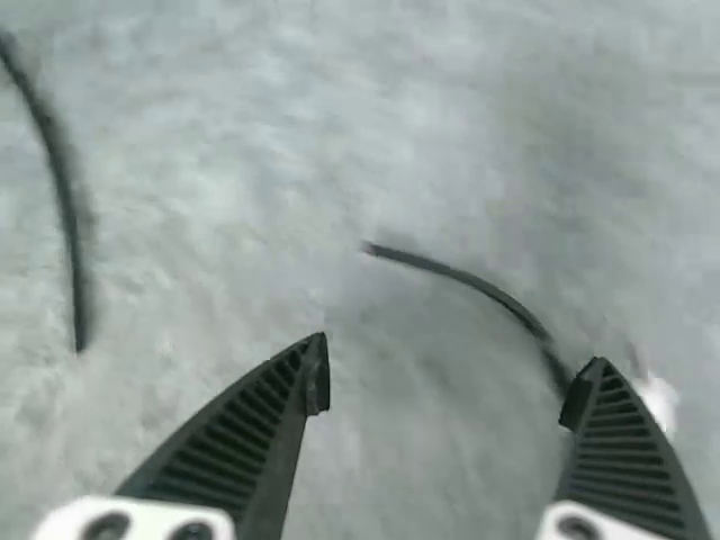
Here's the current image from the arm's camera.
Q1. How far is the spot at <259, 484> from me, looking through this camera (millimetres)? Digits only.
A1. 82

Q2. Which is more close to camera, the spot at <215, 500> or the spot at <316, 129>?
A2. spot at <215, 500>

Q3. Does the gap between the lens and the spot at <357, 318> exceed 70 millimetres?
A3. Yes.

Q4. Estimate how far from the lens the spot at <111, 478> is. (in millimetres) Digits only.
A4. 147

